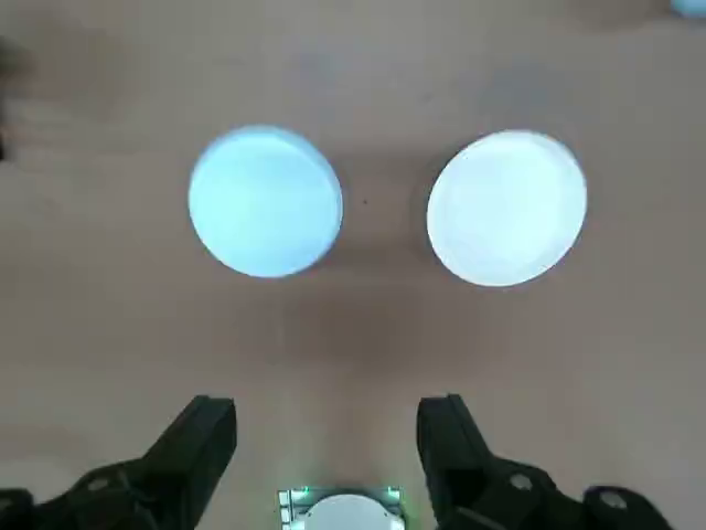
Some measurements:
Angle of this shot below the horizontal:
68°
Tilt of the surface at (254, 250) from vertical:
68°
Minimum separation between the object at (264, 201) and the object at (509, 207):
97 mm
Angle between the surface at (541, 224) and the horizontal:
5°
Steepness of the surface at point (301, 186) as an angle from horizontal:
24°
